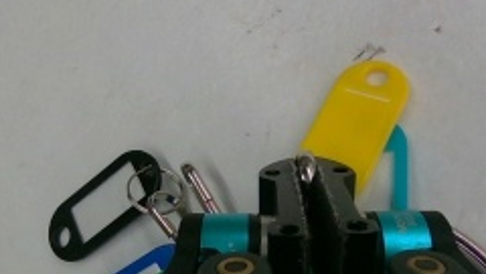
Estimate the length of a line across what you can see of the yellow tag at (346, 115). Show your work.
Real size ≈ 2.2 cm
Endpoints: (323, 103), (390, 137)
Size in pixels = √((390 − 323)² + (137 − 103)²) = 75 px
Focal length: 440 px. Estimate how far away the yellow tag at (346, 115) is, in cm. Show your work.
Distance = focal length × real size ÷ size in pixels = 440 × 2.2 ÷ 75 = 12.9 cm
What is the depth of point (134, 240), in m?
0.141
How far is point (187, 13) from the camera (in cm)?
16.0
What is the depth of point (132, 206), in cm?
14.0
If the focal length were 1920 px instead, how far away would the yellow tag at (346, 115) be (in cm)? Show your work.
Distance = focal length × real size ÷ size in pixels = 1920 × 2.2 ÷ 75 = 56.3 cm
